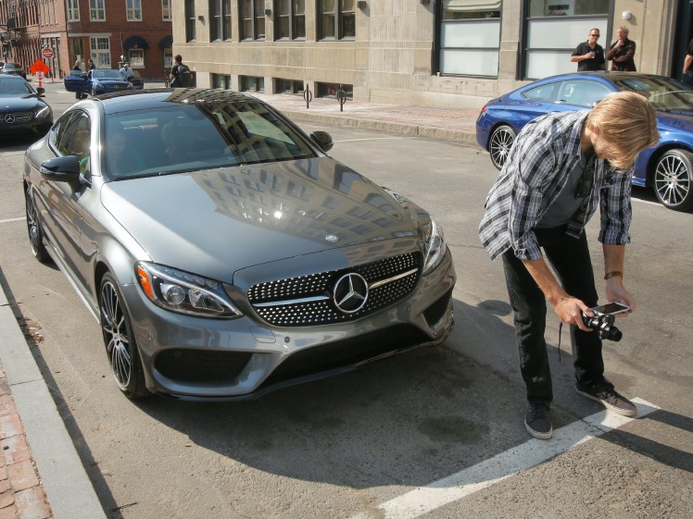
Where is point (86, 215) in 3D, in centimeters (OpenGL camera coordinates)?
(-165, 28, -474)

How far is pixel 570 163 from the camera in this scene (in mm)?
3234

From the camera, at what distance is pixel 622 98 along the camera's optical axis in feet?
9.78

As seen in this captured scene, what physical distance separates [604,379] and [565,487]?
36.6 inches

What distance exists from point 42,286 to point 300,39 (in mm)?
24829

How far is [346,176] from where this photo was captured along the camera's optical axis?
503 centimetres

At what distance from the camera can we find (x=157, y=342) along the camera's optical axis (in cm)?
373

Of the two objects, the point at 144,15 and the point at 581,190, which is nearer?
the point at 581,190

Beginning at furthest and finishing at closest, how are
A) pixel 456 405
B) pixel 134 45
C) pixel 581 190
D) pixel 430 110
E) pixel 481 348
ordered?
1. pixel 134 45
2. pixel 430 110
3. pixel 481 348
4. pixel 456 405
5. pixel 581 190

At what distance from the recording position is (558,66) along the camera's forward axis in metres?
18.1

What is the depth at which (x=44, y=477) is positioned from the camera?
11.1 ft

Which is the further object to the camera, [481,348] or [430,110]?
[430,110]

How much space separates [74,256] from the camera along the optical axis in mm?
5115

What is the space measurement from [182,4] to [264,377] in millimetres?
39106

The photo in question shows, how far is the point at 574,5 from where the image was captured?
17.6 metres

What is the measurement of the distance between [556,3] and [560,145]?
1637cm

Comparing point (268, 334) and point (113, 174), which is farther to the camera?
point (113, 174)

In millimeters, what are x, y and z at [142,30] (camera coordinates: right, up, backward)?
(-18378, 20666, -67259)

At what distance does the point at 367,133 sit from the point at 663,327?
12.5 m

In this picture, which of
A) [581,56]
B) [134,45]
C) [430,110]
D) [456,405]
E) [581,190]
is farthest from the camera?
[134,45]

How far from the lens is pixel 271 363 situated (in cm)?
361

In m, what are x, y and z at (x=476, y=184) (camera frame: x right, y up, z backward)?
(1.79, 1.03, -10.31)

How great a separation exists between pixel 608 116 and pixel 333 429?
204 centimetres
